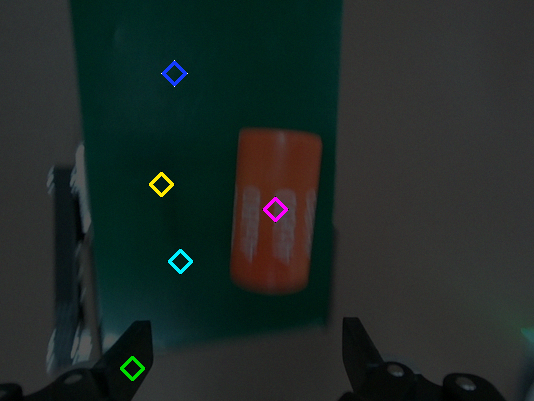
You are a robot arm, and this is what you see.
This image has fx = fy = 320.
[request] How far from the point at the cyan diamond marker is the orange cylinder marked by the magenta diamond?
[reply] 7.4 cm.
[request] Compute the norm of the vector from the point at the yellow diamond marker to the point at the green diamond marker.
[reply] 10.0 cm.
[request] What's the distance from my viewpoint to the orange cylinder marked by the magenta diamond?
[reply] 17.5 cm.
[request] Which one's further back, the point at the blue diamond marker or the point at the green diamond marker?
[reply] The point at the blue diamond marker.
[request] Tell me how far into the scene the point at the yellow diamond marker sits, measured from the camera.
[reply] 19.1 cm.
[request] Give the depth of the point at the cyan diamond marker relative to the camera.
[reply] 20.4 cm.
